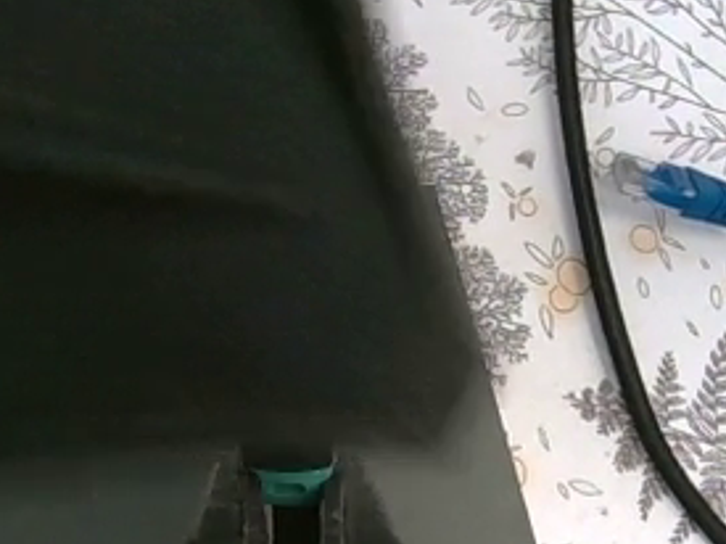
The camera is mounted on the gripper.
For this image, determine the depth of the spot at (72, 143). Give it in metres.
0.073 metres
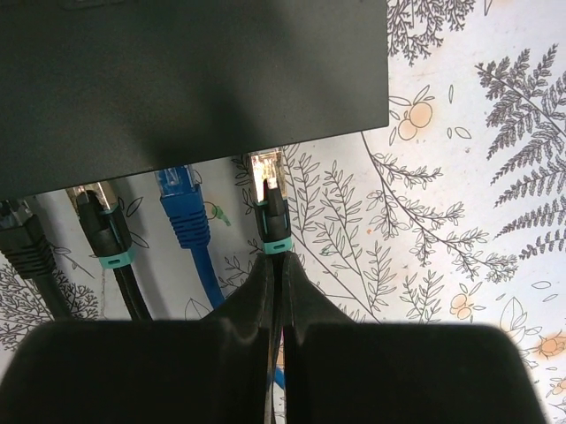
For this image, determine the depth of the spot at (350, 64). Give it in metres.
0.101 metres
